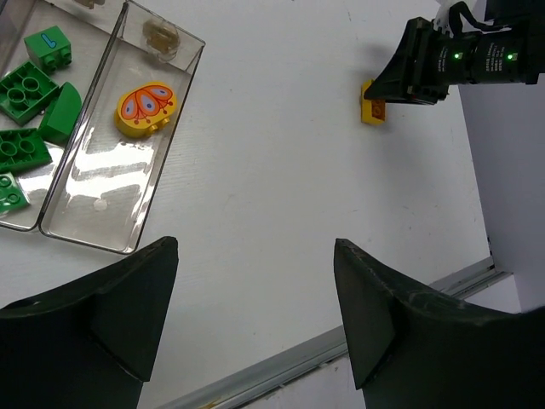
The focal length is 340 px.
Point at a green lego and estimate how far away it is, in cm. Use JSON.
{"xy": [48, 46], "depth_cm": 30.0}
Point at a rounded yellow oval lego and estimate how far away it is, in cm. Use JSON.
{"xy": [145, 110], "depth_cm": 33.8}
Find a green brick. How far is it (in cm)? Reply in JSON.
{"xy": [23, 151], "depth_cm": 29.6}
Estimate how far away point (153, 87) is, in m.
0.344
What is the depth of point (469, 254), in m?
0.648
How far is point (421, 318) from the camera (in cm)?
6.4
